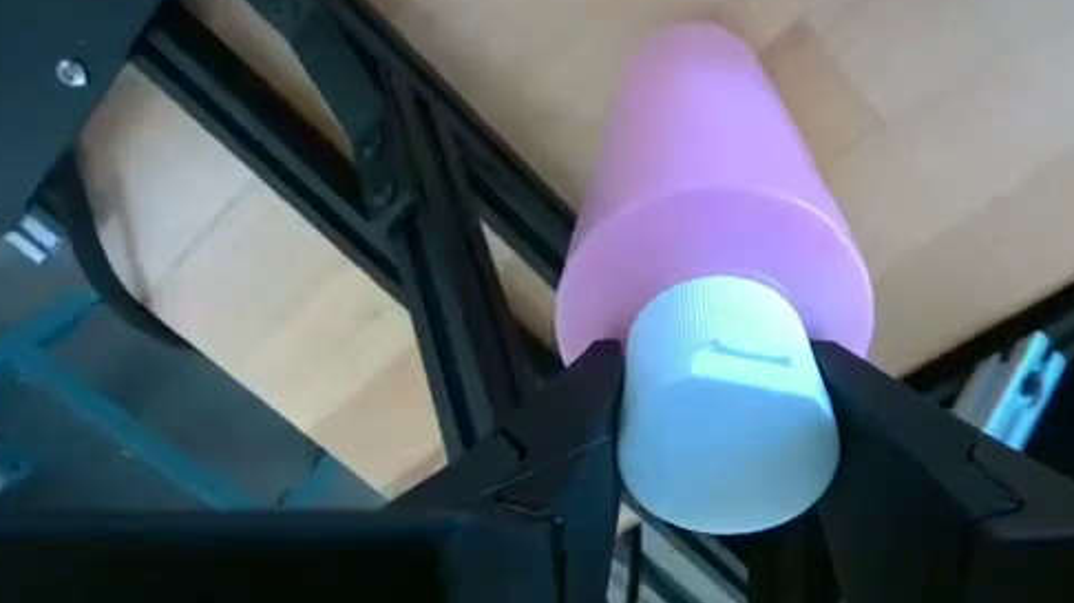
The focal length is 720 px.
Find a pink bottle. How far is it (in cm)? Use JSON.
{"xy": [714, 244], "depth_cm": 10.4}
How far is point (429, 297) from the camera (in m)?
0.205
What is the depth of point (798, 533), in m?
0.266
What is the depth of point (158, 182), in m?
0.296
